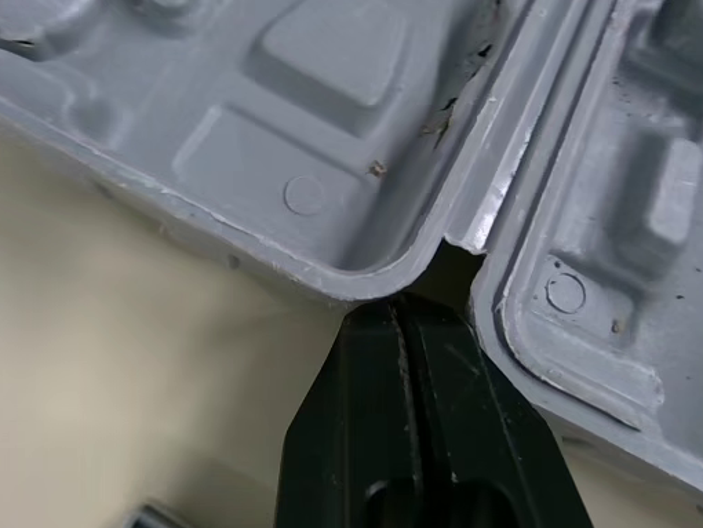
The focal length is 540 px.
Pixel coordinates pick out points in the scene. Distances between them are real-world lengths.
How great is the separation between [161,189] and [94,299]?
1.24 inches

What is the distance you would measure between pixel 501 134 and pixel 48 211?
0.082m

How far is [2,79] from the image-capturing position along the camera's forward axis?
8.4 centimetres

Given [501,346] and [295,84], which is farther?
[295,84]

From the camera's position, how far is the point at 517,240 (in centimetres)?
8.2

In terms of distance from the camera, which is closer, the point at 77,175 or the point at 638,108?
the point at 77,175

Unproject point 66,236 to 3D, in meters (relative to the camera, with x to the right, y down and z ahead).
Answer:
(-0.052, -0.005, 0.099)

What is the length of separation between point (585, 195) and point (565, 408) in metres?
0.052

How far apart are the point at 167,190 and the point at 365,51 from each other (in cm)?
5.1

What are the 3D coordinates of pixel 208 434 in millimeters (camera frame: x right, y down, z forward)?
(-24, 29, 92)

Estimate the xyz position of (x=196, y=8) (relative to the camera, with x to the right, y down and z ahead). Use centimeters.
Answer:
(-3.1, -5.1, 10.8)

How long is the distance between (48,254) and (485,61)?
0.087m

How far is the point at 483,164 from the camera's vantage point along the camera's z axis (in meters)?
0.086

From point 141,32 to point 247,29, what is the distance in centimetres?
2.1

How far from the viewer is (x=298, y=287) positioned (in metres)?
0.082

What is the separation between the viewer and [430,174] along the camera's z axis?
0.090m

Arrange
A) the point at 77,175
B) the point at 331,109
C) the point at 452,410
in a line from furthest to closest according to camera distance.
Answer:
the point at 331,109 > the point at 77,175 > the point at 452,410

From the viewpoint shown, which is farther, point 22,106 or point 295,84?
point 295,84

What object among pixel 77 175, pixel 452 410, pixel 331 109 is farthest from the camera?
pixel 331 109

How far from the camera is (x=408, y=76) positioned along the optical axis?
0.355 feet

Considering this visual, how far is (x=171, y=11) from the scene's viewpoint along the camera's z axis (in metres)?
0.105

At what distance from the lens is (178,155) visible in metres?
0.101

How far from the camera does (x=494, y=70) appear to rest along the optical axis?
3.71 inches
